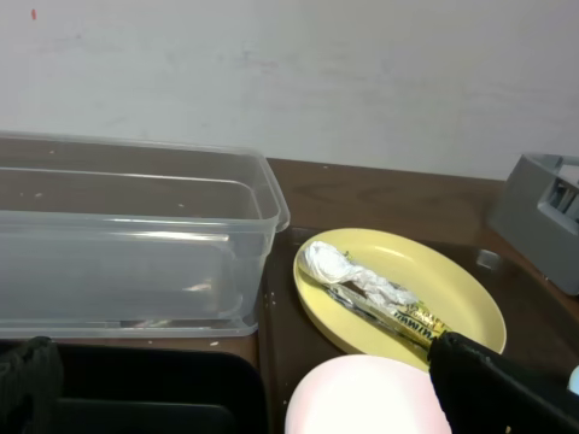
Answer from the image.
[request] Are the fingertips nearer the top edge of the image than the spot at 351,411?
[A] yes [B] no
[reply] A
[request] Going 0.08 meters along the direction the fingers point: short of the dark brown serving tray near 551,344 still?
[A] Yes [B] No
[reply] A
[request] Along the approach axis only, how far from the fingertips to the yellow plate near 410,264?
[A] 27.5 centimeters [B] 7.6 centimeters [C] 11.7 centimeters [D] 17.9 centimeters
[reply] A
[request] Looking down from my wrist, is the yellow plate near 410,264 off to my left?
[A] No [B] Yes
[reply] A
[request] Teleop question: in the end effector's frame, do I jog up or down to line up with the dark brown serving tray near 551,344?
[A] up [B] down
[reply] B
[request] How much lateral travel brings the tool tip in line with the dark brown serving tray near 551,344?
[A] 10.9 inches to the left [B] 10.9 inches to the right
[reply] B
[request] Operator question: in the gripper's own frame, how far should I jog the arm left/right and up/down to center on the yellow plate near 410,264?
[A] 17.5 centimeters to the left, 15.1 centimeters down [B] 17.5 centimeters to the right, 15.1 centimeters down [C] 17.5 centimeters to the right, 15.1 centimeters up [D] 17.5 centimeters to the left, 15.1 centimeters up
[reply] B
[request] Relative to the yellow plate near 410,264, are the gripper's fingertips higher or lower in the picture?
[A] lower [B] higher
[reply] A
